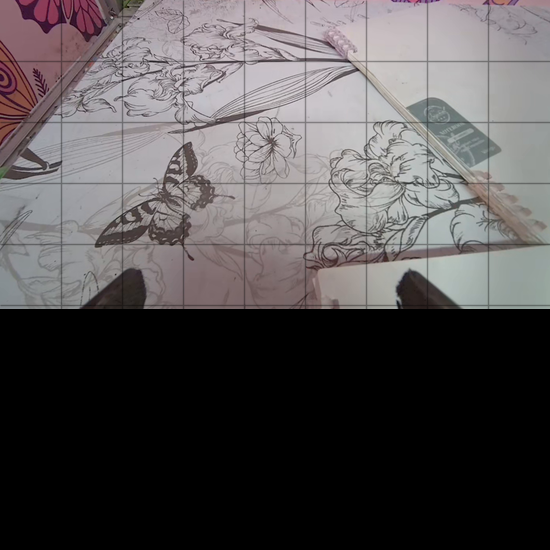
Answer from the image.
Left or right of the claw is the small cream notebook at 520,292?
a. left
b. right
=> b
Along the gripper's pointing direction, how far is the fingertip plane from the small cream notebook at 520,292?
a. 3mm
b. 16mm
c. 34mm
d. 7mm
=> c
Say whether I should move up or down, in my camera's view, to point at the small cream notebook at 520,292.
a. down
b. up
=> a
